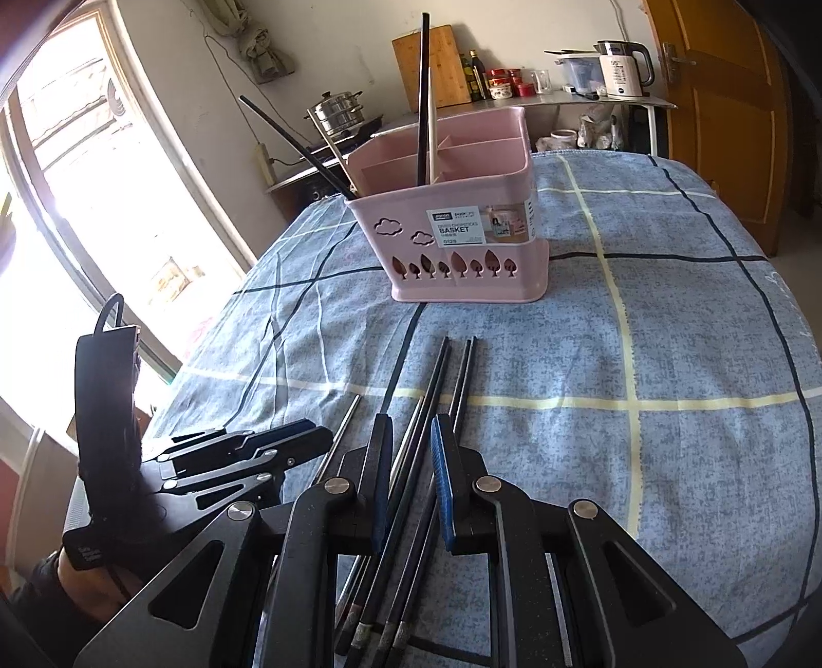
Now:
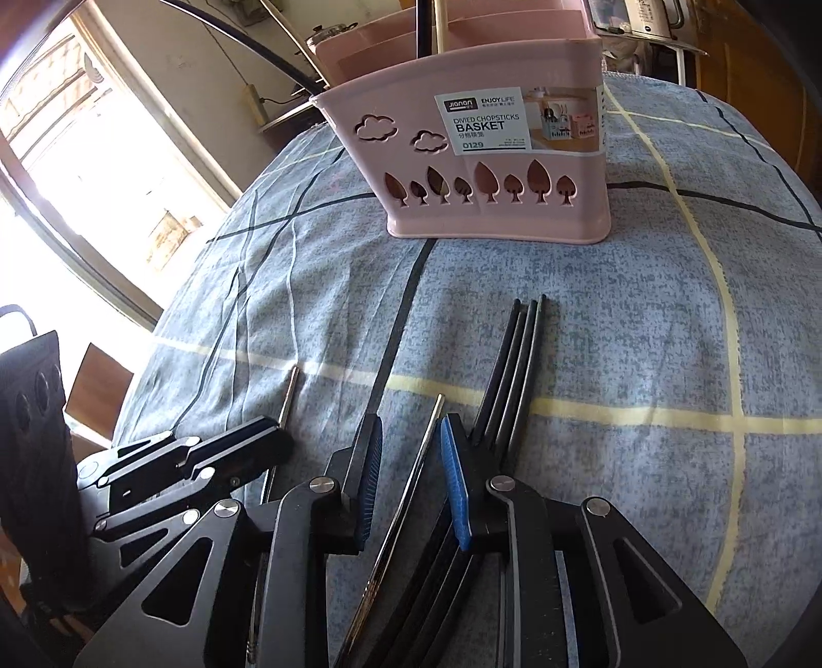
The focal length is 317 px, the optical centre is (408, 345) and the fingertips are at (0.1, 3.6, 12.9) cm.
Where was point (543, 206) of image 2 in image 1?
[496, 279]
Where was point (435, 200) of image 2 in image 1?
[426, 276]
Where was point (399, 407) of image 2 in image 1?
[401, 406]
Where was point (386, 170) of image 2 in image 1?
[393, 255]
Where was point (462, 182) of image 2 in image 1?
[443, 264]
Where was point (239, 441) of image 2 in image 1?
[293, 434]
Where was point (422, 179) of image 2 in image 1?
[417, 261]
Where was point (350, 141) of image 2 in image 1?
[370, 234]
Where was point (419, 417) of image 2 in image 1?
[414, 411]
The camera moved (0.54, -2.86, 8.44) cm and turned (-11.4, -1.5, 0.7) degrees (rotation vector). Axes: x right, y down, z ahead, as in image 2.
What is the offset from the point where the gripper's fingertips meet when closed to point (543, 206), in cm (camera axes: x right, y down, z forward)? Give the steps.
Same point in image 1: (496, 279)
Lens distortion: too large to triangulate
Depth ≈ 14.4 cm
Right of the camera ≈ 7.1 cm
Down from the camera ≈ -7.3 cm
Offset = (right, down, depth) - fingertips = (7.1, -7.3, 14.4) - (0.1, 3.6, 12.9) = (7.0, -10.9, 1.5) cm
Would closing now pinch that exact spot? no
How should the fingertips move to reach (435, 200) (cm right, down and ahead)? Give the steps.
Same point in image 1: (426, 276)
Lens distortion: small
Without the rotation = (426, 276) rotated by (11.4, 1.5, -0.7) degrees = (435, 205)
Disparity in y = 205 - 200 = 5 px, too small to triangulate
Depth ≈ 17.2 cm
Right of the camera ≈ 1.6 cm
Down from the camera ≈ -8.5 cm
Offset = (right, down, depth) - fingertips = (1.6, -8.5, 17.2) - (0.1, 3.6, 12.9) = (1.5, -12.1, 4.3) cm
Would closing now pinch that exact spot? no
